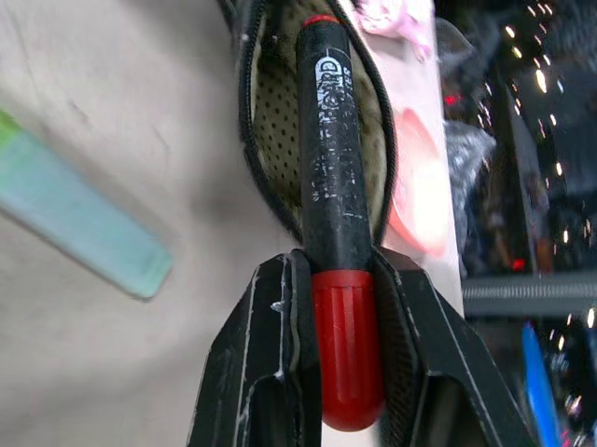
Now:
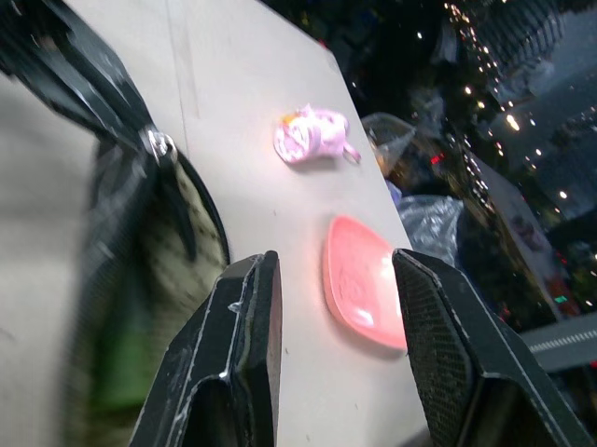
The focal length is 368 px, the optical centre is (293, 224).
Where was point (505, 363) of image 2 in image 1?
on the gripper
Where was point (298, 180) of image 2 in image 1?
hidden
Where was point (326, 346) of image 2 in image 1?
hidden
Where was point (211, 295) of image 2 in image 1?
on the gripper
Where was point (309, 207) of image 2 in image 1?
hidden
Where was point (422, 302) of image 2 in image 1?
on the gripper
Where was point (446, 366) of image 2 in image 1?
on the gripper
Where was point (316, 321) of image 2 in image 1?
hidden
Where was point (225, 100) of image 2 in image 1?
out of view
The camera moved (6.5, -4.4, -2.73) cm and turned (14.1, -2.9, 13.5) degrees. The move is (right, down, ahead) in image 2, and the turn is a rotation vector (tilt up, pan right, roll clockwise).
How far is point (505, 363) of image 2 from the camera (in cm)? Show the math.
Same point in image 1: it moves with the camera, so can't triangulate
Depth by eye ~ 5.8 cm
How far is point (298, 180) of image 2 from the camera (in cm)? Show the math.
Same point in image 1: hidden, so can't triangulate
Depth by eye ~ 45.5 cm
